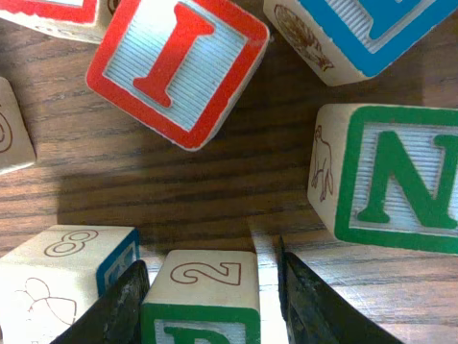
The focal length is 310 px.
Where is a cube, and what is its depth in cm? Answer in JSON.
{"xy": [405, 159], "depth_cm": 6.2}
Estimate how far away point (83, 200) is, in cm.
10.7
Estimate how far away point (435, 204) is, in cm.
6.2
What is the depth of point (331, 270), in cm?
10.0
